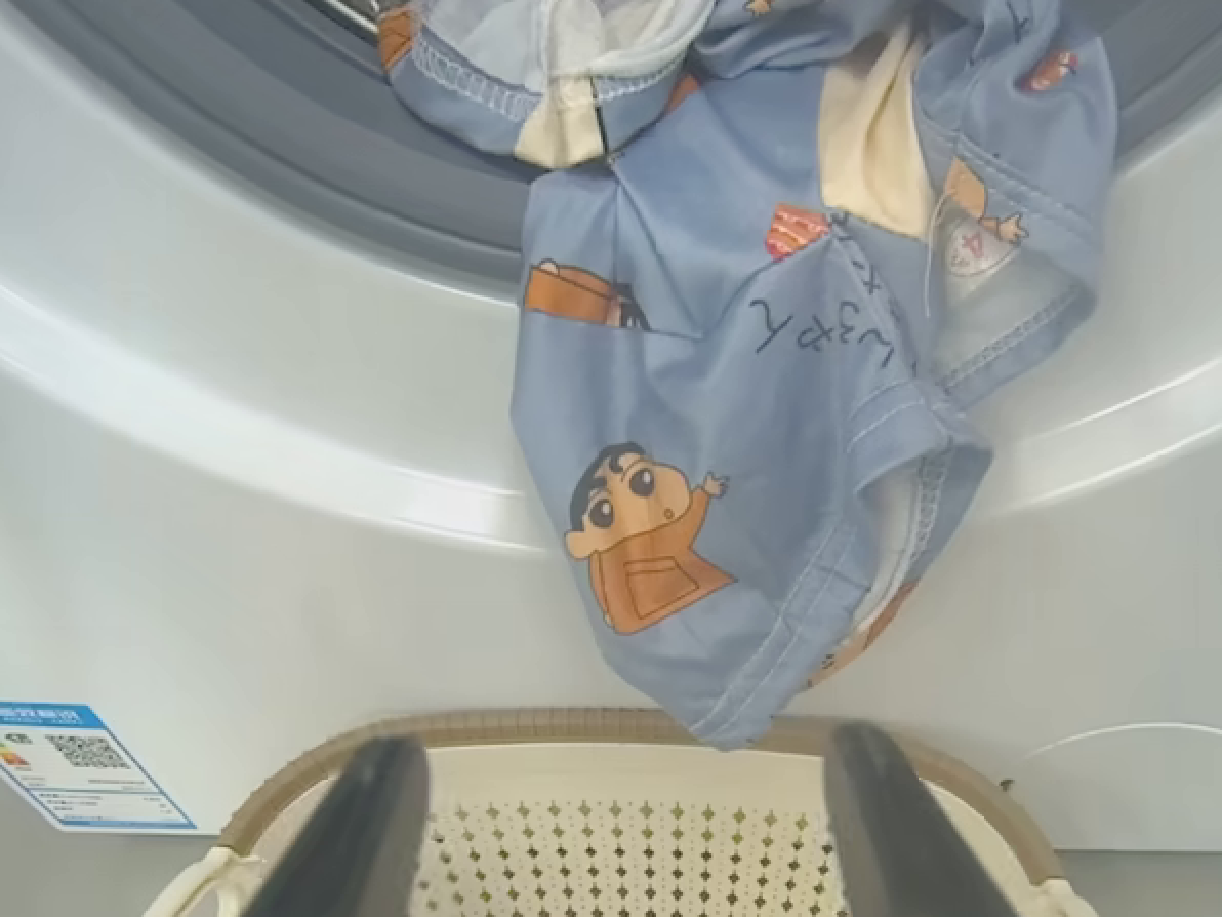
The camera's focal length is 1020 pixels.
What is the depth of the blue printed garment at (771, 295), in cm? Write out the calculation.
Physical span ≈ 13.6 cm
Endpoints: (515, 390), (1110, 172)
Apparent span = √((1110 - 515)² + (390 - 172)²) = 634 px
Depth = focal length × physical span / apparent span = 1020 × 13.6 / 634 = 21.9 cm
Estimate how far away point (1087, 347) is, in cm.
25.2
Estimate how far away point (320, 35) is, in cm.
25.8
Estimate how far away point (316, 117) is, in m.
0.248
